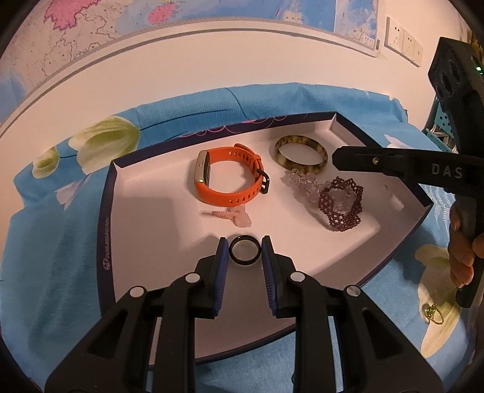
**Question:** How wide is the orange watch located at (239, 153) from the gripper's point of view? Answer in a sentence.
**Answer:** The true width of the orange watch located at (239, 153) is 5.9 centimeters.

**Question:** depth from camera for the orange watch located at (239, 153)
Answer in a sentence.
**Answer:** Relative to the camera, the orange watch located at (239, 153) sits at a depth of 18.4 centimeters.

